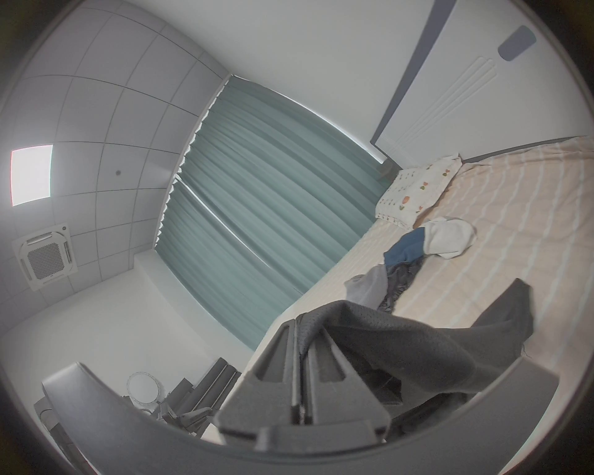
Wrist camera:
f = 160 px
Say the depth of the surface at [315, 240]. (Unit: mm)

Approximately 1767 millimeters.

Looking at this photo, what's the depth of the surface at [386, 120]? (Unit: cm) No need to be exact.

Close to 71 centimeters.

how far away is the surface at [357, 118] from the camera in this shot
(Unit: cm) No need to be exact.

97 centimeters.

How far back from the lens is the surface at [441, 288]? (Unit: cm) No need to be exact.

Estimated at 32 centimeters.

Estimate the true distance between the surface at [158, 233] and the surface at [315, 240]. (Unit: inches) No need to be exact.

About 116 inches.

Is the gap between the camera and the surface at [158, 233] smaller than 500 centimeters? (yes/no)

Yes.

